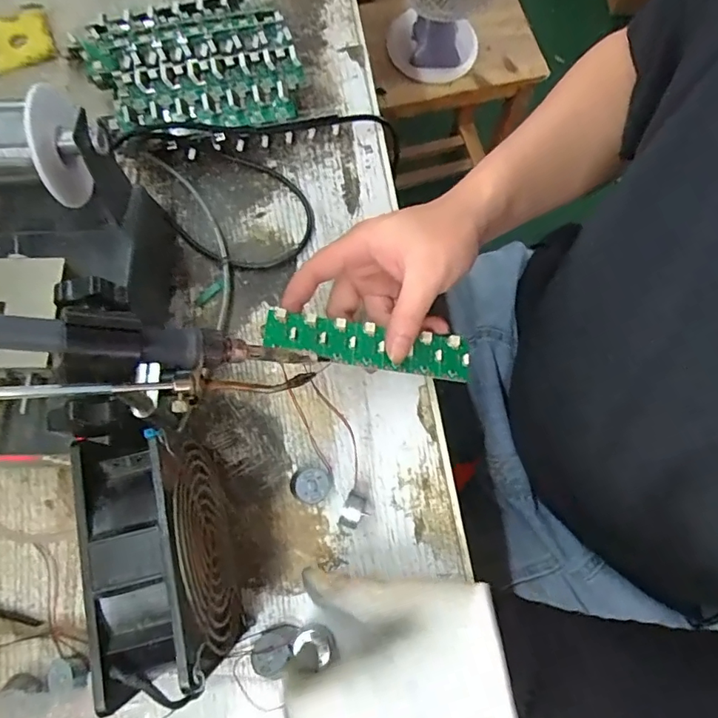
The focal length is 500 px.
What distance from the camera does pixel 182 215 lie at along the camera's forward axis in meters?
0.409

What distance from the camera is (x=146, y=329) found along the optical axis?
9.23 inches

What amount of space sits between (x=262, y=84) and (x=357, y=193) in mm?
108

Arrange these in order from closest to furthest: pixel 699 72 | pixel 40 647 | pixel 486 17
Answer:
1. pixel 699 72
2. pixel 40 647
3. pixel 486 17

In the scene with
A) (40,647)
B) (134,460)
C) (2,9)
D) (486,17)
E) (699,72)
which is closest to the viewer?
(134,460)

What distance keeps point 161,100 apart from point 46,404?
0.811ft

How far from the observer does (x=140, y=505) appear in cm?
23.9

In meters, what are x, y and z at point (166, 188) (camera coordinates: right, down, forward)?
(-0.157, -0.139, 0.416)

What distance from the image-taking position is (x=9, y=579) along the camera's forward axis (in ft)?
1.073

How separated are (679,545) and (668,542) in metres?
0.013

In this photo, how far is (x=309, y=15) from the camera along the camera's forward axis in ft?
1.521

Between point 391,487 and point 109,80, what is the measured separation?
1.279ft

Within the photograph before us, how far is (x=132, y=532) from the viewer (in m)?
0.226

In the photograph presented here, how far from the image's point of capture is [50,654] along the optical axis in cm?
31.5

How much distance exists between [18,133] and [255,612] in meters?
0.318

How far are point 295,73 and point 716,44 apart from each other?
27.6cm

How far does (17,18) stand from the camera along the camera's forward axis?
462mm

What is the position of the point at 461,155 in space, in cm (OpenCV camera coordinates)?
(22.5, -44.4, 111.1)

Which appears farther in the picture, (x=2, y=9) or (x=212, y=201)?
(x=2, y=9)

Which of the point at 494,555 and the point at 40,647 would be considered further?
the point at 494,555

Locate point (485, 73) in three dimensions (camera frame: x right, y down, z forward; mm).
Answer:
(207, -466, 834)

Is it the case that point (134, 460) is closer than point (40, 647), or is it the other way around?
point (134, 460)

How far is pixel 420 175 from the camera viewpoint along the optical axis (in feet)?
3.603
